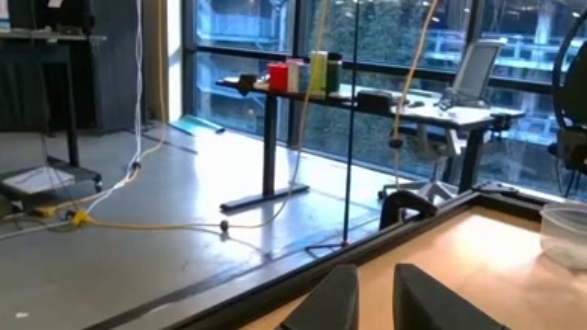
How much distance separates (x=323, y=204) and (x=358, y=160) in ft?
2.162

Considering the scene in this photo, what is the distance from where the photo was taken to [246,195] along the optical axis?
3229 millimetres

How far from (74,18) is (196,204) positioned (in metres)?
1.413

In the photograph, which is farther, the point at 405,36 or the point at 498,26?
the point at 405,36

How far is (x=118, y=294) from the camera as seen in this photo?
2004 mm

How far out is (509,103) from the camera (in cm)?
316.8

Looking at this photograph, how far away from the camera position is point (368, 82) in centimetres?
373.0

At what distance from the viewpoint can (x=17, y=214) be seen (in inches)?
107.37

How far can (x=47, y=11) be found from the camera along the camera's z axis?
3.070m

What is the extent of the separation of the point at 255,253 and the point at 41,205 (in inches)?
50.22

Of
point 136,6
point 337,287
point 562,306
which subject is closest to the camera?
point 337,287

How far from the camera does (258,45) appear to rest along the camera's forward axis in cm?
435.2

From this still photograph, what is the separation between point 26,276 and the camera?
2.099 m

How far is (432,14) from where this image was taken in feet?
10.937

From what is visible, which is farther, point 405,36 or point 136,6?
point 136,6

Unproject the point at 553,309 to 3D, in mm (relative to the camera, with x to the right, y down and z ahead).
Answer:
(272, 151, 487)

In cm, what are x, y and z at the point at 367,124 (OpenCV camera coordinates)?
(54.6, -29.5, 360.3)

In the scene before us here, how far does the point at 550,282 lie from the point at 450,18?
10.198 feet

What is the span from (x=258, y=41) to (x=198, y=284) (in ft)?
8.975

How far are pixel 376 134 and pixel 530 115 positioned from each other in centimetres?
104.0

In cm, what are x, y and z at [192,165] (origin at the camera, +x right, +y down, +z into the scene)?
(-77.2, 0.6, 379.6)

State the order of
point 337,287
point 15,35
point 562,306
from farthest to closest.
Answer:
point 15,35 > point 562,306 > point 337,287

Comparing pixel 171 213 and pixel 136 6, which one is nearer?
pixel 171 213
